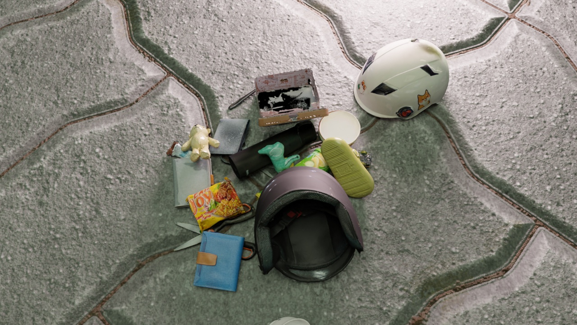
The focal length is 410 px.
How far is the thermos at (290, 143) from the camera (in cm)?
111.0
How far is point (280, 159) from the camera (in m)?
1.06
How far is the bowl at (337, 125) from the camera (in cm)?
114.3
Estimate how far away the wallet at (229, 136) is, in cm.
115.9
